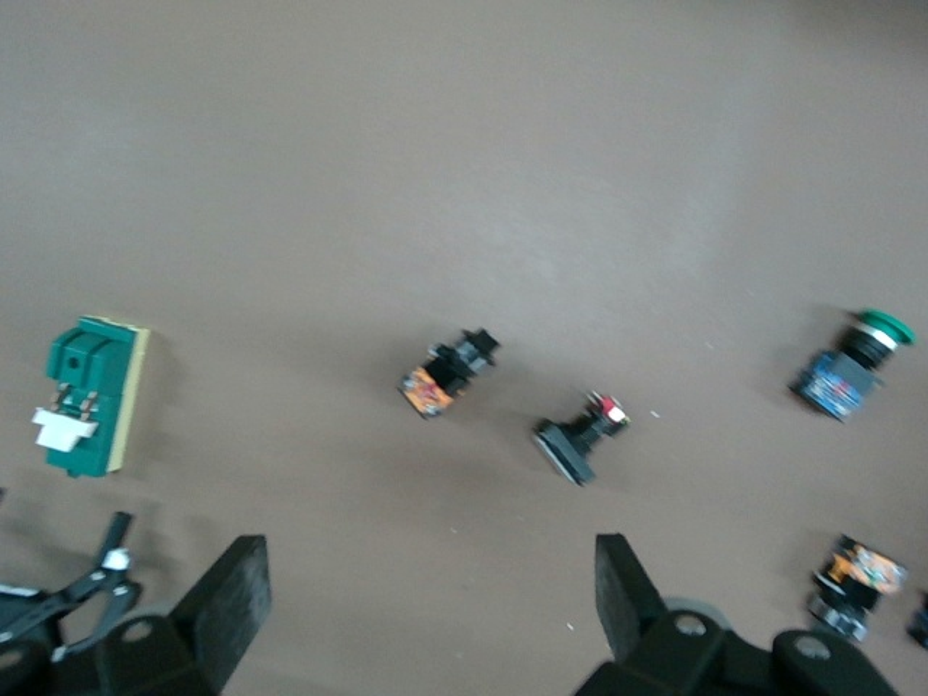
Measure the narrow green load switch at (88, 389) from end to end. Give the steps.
Physical size ≈ 12.6 cm
Edges: (71, 474), (103, 318)
Size in the image = √((103 - 71)² + (474 - 318)²) = 159 px
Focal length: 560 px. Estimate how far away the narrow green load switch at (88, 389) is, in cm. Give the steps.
Depth = focal length × physical size / size in the image = 560 × 12.6 / 159 = 44.4 cm
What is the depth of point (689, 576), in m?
0.440
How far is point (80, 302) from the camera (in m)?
0.453
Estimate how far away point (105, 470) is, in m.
0.443
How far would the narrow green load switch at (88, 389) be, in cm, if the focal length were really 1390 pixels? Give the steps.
Depth = focal length × physical size / size in the image = 1390 × 12.6 / 159 = 110.2 cm
